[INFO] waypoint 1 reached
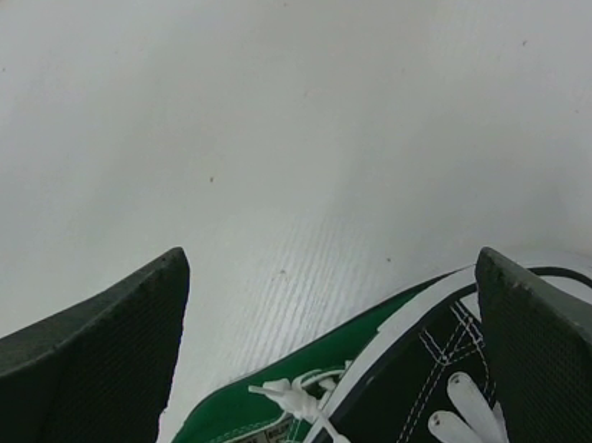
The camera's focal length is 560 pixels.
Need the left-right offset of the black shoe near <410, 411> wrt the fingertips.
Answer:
right 3.1 centimetres
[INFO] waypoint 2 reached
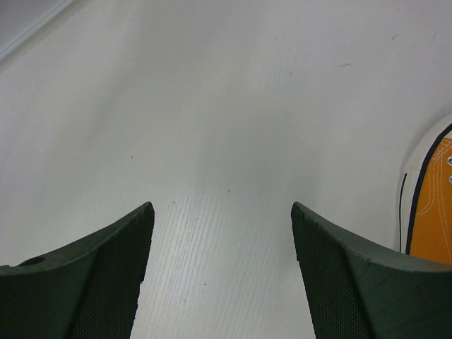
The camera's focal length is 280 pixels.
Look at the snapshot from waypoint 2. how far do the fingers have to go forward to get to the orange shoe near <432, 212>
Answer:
4.4 centimetres
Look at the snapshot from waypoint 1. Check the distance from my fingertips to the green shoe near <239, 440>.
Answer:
17.8 centimetres
